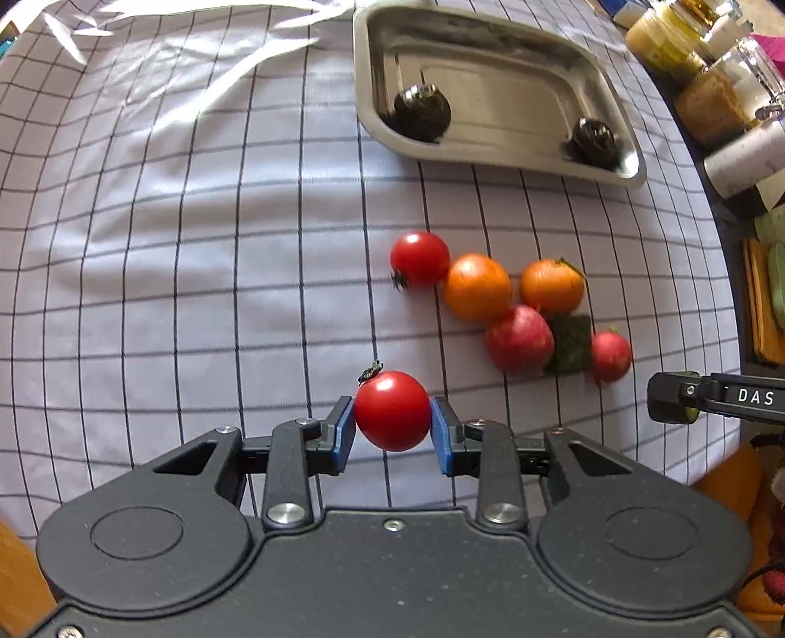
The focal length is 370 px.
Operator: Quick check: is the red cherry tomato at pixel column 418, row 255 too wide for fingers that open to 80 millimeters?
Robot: no
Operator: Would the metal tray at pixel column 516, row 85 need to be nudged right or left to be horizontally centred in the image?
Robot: left
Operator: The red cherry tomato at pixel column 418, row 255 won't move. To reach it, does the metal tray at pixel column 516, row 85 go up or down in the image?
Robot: down
